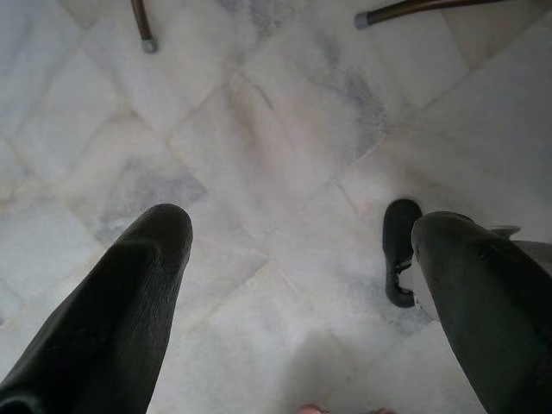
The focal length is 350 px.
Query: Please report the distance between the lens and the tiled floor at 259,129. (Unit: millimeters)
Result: 645 mm
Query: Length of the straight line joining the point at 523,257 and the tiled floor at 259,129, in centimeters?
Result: 60.0 cm
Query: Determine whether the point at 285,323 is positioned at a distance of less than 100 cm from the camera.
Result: Yes
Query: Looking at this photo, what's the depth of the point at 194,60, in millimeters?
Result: 651 mm
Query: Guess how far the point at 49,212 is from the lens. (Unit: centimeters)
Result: 71.5 cm
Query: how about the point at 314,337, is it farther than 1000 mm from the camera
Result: No
